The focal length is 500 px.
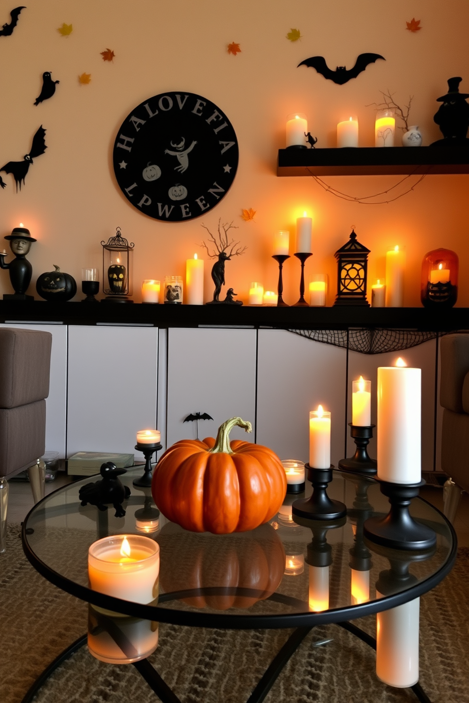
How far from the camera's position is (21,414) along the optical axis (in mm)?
1614

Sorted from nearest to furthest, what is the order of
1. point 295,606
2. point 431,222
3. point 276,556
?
point 295,606 → point 276,556 → point 431,222

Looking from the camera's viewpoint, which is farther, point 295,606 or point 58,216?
point 58,216

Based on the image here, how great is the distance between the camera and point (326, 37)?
2662mm

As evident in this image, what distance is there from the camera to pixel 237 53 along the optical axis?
2707 mm

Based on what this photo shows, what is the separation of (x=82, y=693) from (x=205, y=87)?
278cm

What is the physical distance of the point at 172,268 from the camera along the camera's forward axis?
9.10 feet

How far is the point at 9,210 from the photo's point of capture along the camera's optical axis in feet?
9.34

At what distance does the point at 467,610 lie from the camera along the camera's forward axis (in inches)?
46.8

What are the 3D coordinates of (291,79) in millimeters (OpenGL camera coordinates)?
(311, 1475, -2689)

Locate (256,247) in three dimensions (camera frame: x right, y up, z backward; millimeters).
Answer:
(121, 570, -2730)

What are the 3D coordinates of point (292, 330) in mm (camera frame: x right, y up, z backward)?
(277, 103, -2375)

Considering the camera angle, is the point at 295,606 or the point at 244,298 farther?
the point at 244,298

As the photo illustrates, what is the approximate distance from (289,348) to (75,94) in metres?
1.89

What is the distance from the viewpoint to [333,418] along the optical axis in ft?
7.70

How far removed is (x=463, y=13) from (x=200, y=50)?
54.6 inches

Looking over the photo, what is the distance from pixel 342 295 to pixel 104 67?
1837 mm

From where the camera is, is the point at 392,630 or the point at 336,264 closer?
the point at 392,630

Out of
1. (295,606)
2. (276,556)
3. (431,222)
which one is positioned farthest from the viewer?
(431,222)

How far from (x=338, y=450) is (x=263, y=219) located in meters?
1.30

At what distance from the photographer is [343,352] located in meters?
2.36

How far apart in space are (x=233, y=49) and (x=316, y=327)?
1.60 meters

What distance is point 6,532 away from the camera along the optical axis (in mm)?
1509
